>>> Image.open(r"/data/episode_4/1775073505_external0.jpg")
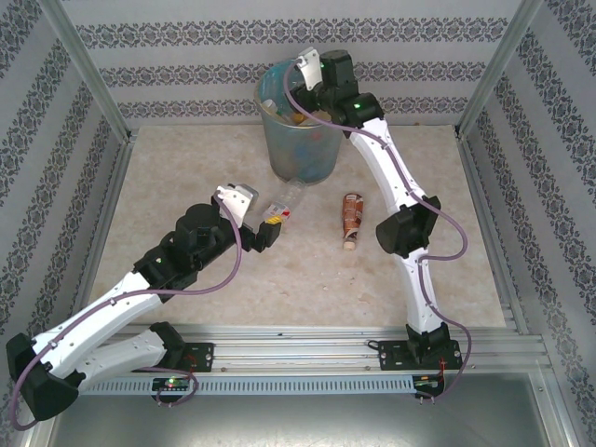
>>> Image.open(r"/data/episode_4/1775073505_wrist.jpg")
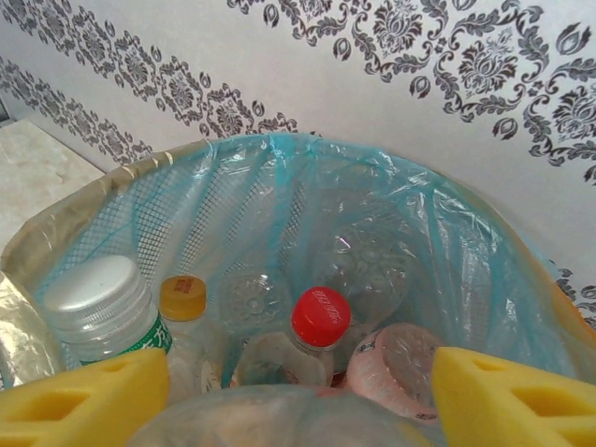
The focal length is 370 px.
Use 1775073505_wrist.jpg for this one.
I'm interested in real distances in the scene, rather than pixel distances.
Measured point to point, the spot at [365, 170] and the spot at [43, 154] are 534 mm apart.
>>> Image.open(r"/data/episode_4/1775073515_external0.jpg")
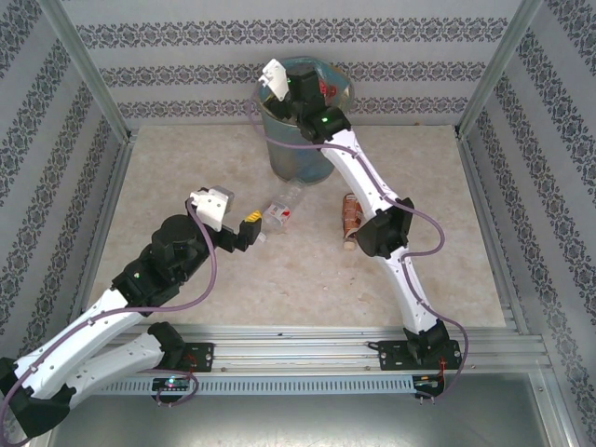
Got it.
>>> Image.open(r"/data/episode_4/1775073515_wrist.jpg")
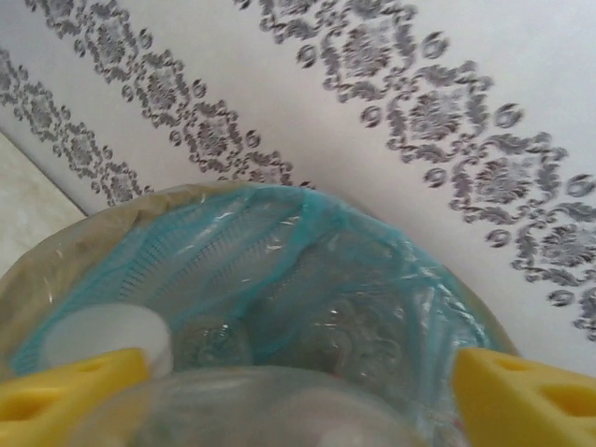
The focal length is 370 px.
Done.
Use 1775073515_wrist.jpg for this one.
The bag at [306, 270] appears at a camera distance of 212 mm.
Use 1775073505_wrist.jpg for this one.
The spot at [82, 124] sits 501 mm from the camera.
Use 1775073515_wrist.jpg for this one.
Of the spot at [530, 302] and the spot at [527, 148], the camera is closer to the spot at [527, 148].
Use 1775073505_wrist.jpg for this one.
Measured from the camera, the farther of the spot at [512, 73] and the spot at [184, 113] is the spot at [184, 113].
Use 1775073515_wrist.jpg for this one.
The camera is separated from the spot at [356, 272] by 213 mm.
